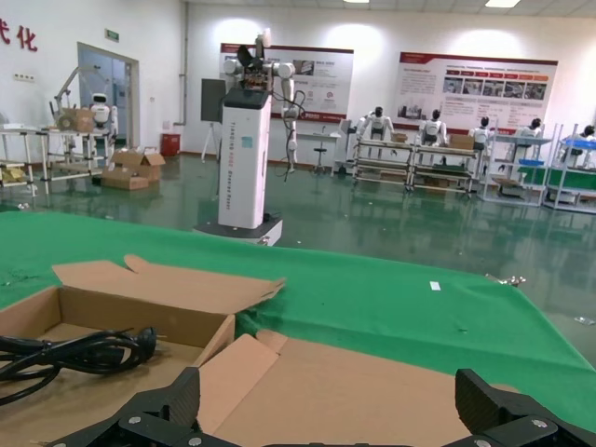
| viewer distance to the point at (502,80) | 591 cm. |
| distance camera to the cardboard lid at (326,391) | 39 cm. |
| the point at (243,70) depth value | 257 cm. |
| greater camera distance (the point at (137,159), the point at (20,379)) | The point at (137,159). |
| which nearer the point at (59,78) or the point at (546,65) | The point at (59,78). |
| the point at (264,149) z-depth | 262 cm. |
| the cardboard lid at (326,391) distance from the point at (243,70) | 256 cm. |
